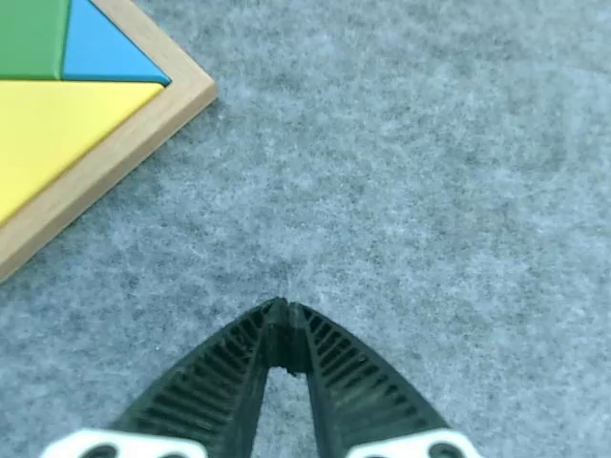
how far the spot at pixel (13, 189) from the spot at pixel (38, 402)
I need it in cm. ~6.4 cm
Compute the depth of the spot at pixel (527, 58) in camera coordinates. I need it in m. ~0.161 m
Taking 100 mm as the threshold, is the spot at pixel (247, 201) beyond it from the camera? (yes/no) Yes
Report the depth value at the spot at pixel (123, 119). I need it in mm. ~138 mm
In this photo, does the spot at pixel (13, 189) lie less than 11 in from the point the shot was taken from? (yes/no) Yes
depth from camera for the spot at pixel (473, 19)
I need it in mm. ~163 mm
